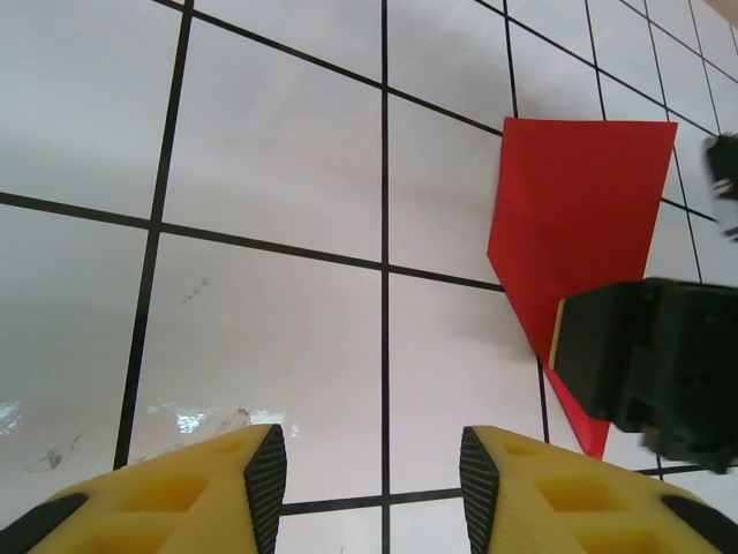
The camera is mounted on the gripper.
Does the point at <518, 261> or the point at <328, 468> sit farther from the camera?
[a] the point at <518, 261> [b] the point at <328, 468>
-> [a]
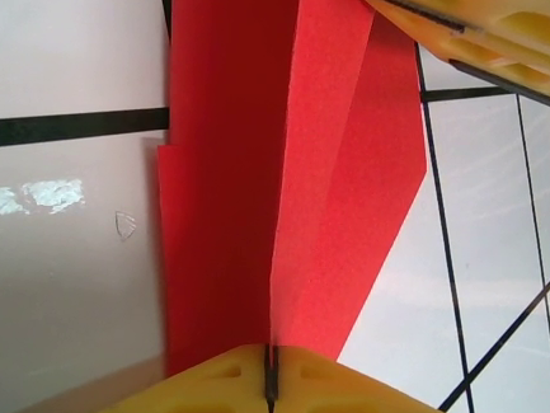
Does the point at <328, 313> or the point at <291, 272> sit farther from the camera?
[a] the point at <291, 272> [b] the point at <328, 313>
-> [b]
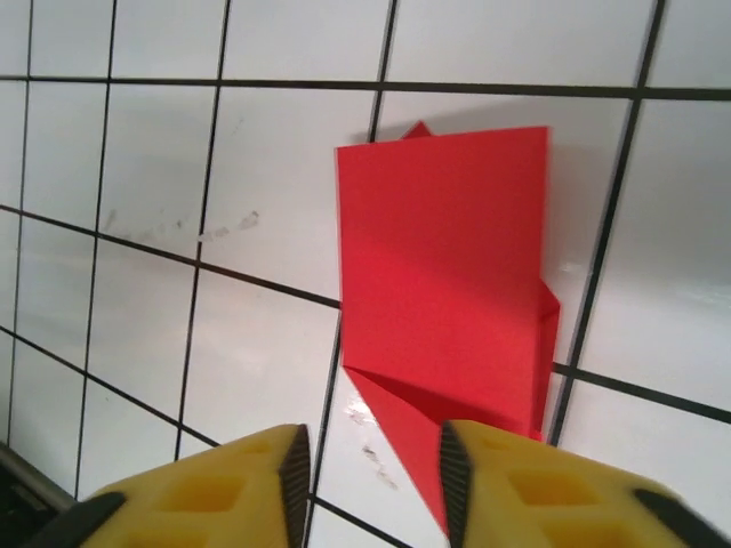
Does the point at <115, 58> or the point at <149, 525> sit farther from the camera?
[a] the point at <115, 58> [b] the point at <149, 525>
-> [a]
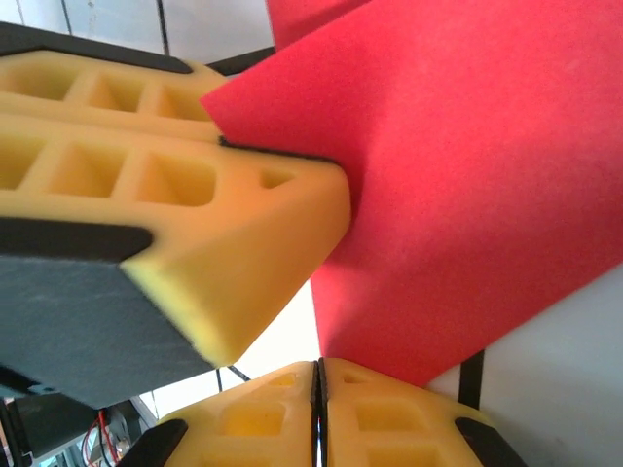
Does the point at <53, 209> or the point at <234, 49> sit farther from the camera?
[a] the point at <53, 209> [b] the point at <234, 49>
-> [b]
